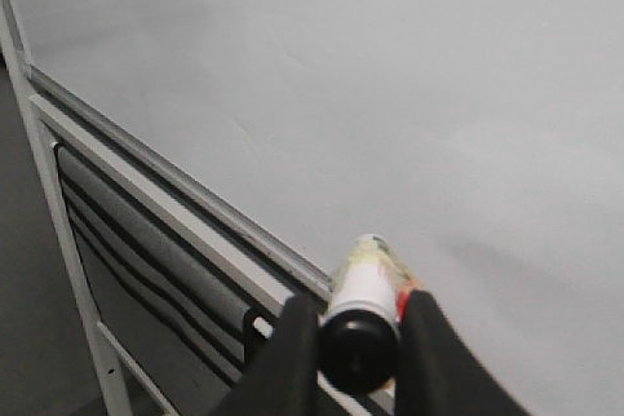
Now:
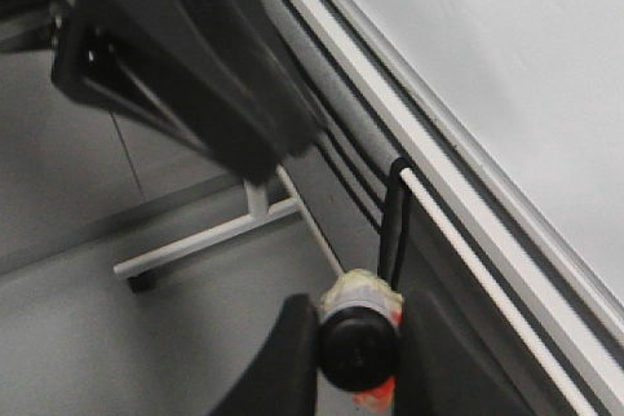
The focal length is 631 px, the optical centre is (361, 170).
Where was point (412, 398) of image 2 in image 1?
on the gripper
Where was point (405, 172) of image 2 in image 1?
[257, 321]
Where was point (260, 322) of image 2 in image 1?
out of view
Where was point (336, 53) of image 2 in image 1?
[172, 224]
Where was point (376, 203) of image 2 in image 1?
[237, 366]
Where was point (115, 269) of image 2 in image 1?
out of view
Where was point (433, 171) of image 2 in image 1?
[278, 306]
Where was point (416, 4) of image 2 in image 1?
[229, 153]
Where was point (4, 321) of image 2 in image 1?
out of view
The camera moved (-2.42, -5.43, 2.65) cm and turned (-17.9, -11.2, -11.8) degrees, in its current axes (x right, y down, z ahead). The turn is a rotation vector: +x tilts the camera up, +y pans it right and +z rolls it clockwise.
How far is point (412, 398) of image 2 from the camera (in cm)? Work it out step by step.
Match in image 1: it moves with the camera, so can't triangulate
Depth ≈ 8.8 cm
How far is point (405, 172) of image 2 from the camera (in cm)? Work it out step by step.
Match in image 1: (257, 321)
Lens distortion: small
Corrected for the turn = (257, 321) rotated by (17.9, 11.2, 11.8) degrees = (375, 110)
Parallax in y = 110 − 172 = -62 px
Pixels from centre = 110 − 170 = -60 px
Depth = (focal length × move down − pixels from centre × move ahead) ÷ parallax = (631 × (-5.43) − (-60) × 2.65) ÷ (-62) = (-3426.33 − (-159)) ÷ (-62) = -3267.33 ÷ (-62) = 52.7 cm
